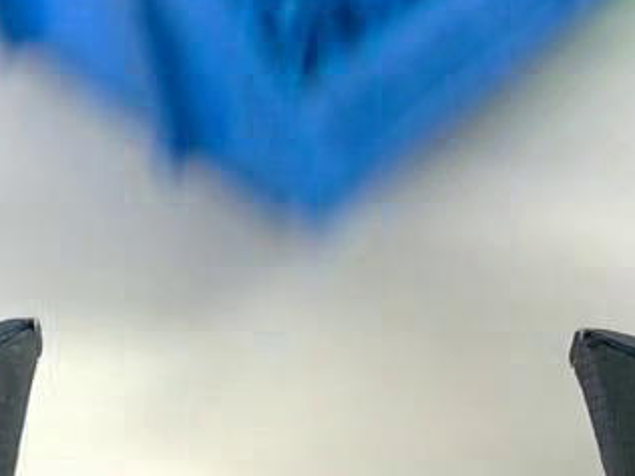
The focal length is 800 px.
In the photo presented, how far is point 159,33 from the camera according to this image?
0.651 feet

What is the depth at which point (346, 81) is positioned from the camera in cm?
18.6

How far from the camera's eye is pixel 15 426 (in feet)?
0.291

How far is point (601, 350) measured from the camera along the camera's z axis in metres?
0.098

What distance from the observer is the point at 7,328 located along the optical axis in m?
0.092

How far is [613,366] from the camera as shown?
9.5 cm

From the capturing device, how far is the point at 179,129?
0.218 metres
